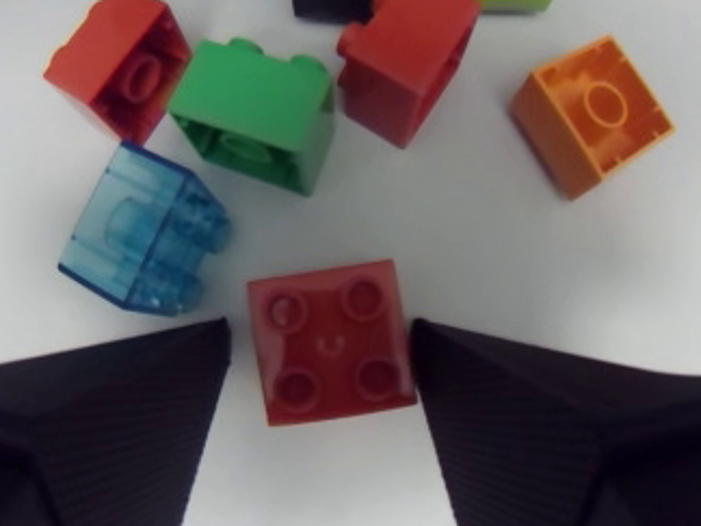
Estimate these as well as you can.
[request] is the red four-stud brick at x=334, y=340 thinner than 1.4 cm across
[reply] no
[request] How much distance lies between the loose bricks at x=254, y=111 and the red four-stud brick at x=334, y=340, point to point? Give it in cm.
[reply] around 5.0 cm
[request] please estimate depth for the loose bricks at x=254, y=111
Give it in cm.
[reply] around 9.8 cm
